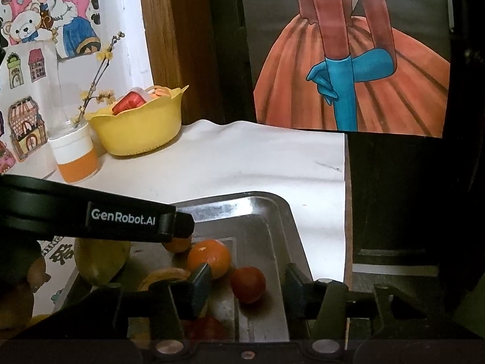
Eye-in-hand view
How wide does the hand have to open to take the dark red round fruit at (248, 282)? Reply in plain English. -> To grasp the dark red round fruit at (248, 282), the gripper must open about 2 centimeters.
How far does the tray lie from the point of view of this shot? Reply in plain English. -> In this image, the depth of the tray is roughly 24 centimeters.
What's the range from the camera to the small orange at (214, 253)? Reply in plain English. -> The estimated depth of the small orange at (214, 253) from the camera is 19 centimeters.
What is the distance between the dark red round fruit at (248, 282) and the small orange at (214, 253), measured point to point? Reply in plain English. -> The Euclidean distance from the dark red round fruit at (248, 282) to the small orange at (214, 253) measures 4 centimeters.
